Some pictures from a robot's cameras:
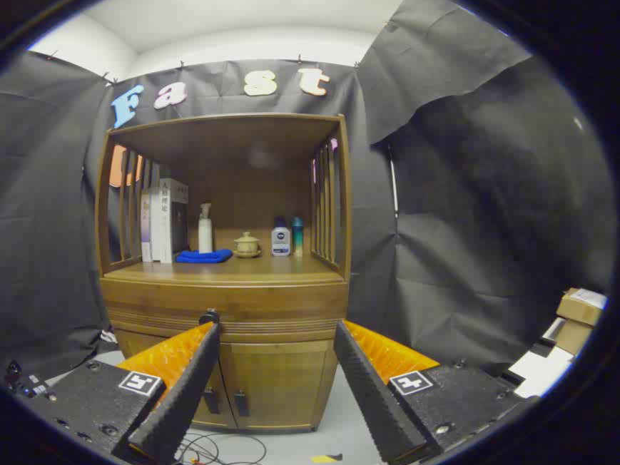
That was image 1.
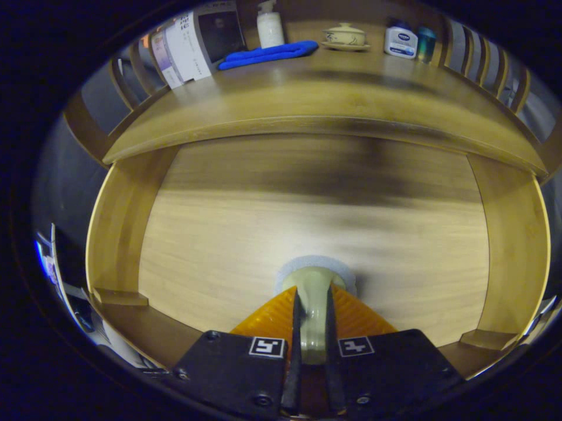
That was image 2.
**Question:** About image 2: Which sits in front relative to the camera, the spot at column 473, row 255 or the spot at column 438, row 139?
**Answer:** The spot at column 438, row 139

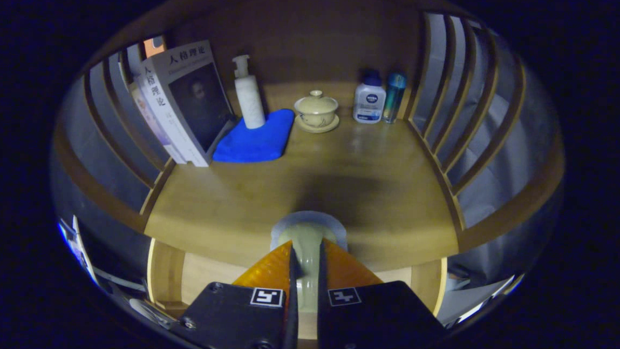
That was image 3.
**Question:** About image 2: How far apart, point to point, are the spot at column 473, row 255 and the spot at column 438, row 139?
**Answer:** Approximately 17.9 cm

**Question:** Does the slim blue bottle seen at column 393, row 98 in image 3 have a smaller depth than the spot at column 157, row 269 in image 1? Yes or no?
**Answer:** Yes

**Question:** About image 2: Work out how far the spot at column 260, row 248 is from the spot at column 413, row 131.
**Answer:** Approximately 18.3 cm

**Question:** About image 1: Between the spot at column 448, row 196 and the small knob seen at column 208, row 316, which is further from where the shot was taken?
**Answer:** The spot at column 448, row 196

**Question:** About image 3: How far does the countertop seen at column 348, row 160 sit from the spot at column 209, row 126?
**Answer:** Approximately 27.3 cm

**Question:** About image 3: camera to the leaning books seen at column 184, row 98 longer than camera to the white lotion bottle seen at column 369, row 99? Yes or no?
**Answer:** No

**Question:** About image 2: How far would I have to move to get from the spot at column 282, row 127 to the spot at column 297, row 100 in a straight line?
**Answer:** Approximately 3.0 cm

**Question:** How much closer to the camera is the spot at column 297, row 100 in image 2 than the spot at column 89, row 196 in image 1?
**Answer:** 68.6 cm

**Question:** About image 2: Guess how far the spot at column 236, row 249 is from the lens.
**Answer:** Approximately 20.2 cm

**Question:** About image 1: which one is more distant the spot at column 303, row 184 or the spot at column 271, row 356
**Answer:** The spot at column 303, row 184

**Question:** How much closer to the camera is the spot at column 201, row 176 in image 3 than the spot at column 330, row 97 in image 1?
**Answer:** 85.0 cm

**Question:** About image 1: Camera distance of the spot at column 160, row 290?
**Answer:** Approximately 37.4 cm

